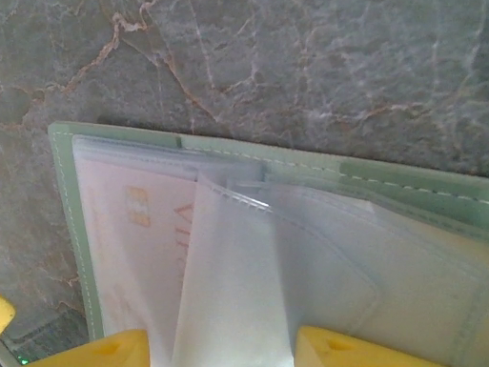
end effector aim correction toward the card at (125,236) ... 30 mm left, 13 mm up.
forward reach from the jaw tips to the card at (125,236) ... 31 mm.
